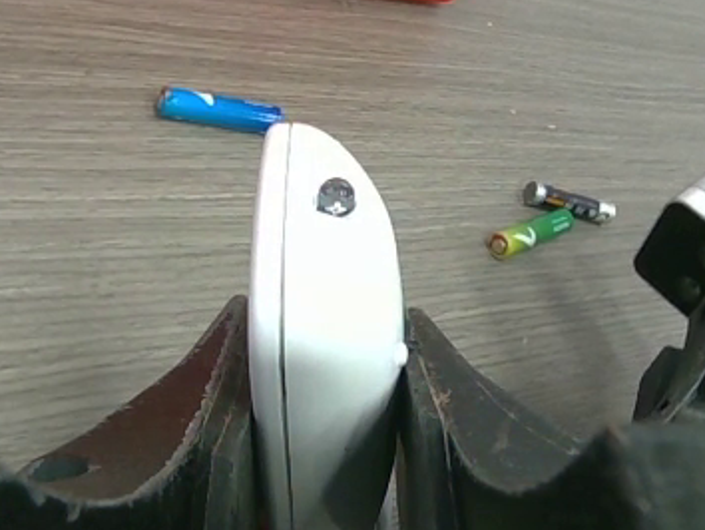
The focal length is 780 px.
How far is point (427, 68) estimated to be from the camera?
13.42 inches

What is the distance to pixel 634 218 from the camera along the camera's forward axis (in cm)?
35.3

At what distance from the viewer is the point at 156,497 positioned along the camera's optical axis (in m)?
0.062

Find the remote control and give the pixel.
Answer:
(319, 250)

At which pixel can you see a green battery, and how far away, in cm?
(538,234), 30.4 cm

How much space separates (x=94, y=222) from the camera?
23.1 cm

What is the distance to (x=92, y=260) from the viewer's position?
22.4cm

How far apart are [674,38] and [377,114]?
254 mm

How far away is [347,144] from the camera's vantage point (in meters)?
0.294

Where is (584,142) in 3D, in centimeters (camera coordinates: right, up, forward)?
(10.9, 5.8, 36.6)

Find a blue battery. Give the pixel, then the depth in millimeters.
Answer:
[220, 108], 264 millimeters

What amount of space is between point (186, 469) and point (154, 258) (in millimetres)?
167

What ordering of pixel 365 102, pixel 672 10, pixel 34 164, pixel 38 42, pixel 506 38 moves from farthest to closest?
pixel 672 10 → pixel 506 38 → pixel 365 102 → pixel 38 42 → pixel 34 164

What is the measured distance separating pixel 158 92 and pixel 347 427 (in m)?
0.194

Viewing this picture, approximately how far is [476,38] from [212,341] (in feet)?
0.938

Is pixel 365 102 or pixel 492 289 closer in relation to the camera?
pixel 492 289

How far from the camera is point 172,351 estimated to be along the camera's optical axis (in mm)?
221

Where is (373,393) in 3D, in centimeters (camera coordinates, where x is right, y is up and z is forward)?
(0.3, -1.7, 10.3)

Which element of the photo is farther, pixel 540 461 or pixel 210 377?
pixel 210 377

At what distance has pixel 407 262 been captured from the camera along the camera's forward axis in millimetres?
278
